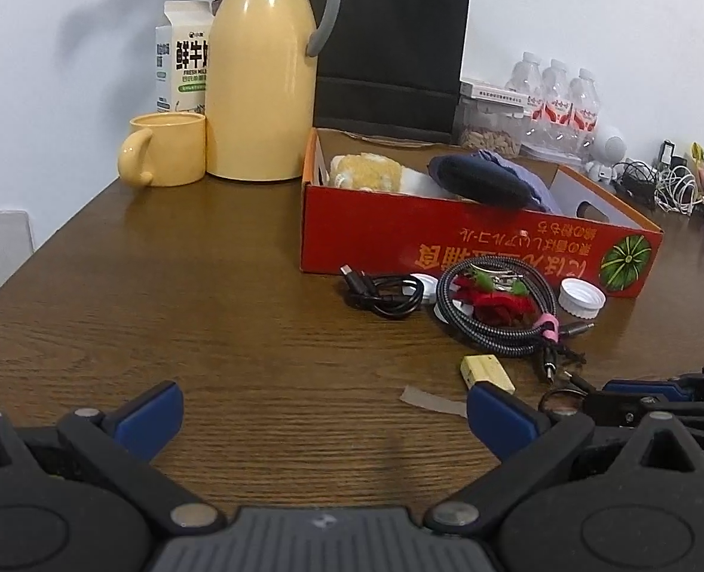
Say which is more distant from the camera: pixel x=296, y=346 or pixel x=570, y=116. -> Between pixel x=296, y=346 and pixel x=570, y=116, the more distant from the lens is pixel x=570, y=116.
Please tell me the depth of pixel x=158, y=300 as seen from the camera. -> The camera is separated from pixel x=158, y=300 by 289 mm.
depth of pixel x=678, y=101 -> The camera is separated from pixel x=678, y=101 by 750 mm.
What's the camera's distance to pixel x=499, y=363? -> The distance between the lens and pixel x=499, y=363 is 271 mm.
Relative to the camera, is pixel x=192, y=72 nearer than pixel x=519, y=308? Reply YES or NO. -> NO
